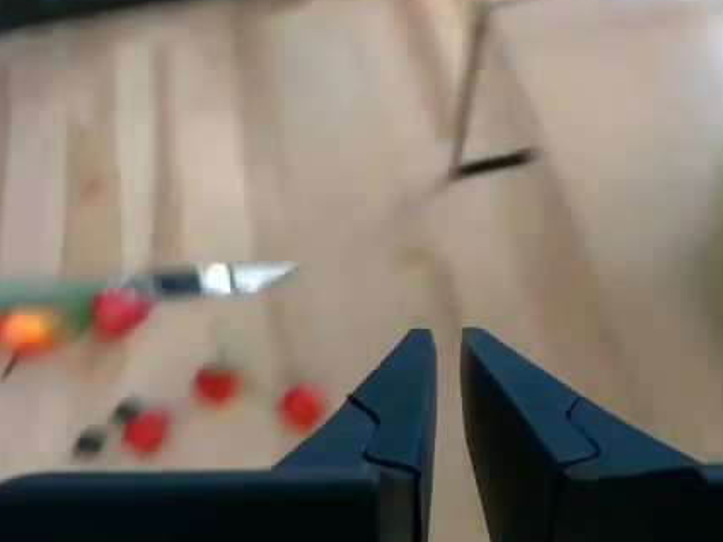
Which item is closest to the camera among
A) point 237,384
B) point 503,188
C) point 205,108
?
point 237,384

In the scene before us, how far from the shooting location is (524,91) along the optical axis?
24.7cm

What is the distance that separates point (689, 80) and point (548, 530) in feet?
0.81

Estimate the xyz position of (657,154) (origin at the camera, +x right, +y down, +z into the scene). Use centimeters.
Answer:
(12.6, -5.0, 22.6)

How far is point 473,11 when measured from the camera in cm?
46.6

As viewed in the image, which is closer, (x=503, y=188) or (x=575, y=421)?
(x=575, y=421)

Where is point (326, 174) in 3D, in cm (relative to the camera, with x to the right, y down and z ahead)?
(-2.5, -7.1, 41.1)

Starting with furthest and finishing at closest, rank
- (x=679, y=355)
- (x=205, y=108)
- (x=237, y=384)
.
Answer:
(x=205, y=108) → (x=237, y=384) → (x=679, y=355)

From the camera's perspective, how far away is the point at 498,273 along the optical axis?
0.37 meters

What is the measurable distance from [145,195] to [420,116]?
212mm

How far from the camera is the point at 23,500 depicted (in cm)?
3.7

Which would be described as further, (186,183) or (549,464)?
(186,183)

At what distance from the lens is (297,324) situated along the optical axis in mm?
368

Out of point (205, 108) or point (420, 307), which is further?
point (205, 108)

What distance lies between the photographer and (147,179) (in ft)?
1.39

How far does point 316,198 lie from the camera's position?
15.91 inches

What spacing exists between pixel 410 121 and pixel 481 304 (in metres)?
0.15

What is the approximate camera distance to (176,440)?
34.6cm

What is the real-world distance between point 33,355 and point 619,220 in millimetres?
361

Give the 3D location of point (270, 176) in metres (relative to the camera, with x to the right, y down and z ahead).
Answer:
(-0.066, -0.070, 0.416)

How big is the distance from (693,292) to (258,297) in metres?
0.26

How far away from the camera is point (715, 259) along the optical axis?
20.5 centimetres

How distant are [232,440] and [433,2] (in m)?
0.38
